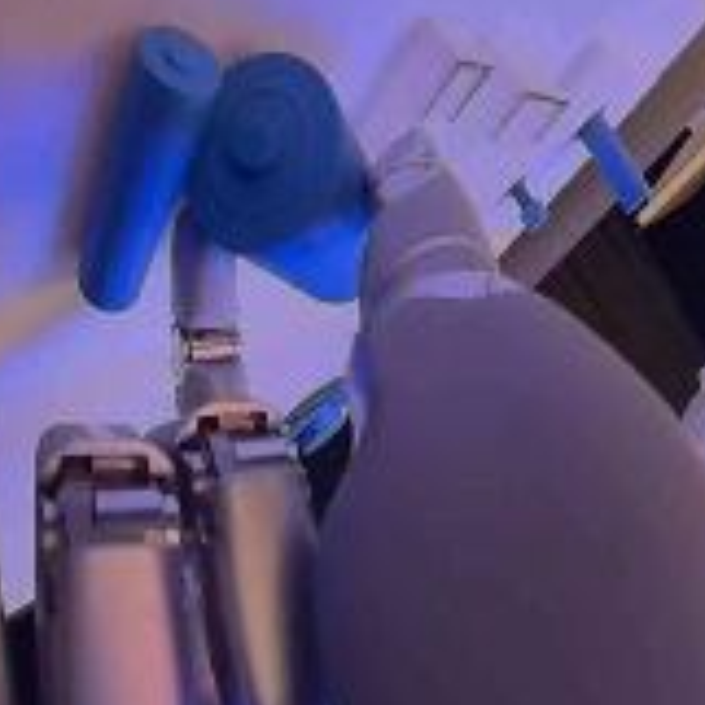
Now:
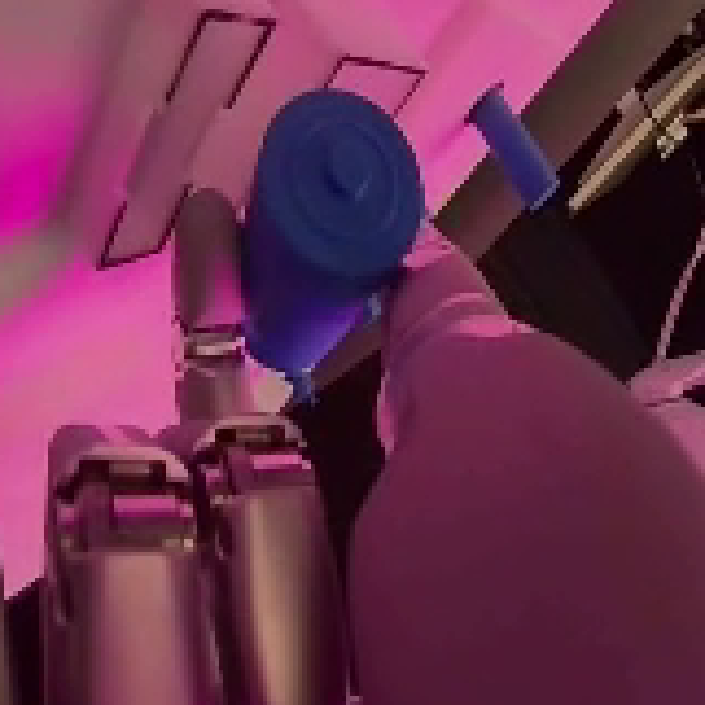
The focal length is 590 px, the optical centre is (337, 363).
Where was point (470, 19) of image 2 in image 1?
[591, 60]
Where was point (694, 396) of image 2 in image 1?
out of view
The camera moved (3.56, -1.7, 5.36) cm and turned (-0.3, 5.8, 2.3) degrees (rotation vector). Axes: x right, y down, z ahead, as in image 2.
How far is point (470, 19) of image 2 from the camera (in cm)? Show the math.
In image 1: (591, 60)
Lens distortion: too large to triangulate
Depth by eye ≈ 17.4 cm
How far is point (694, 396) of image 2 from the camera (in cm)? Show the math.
In image 1: out of view, so can't triangulate
Depth by eye ≈ 34.3 cm
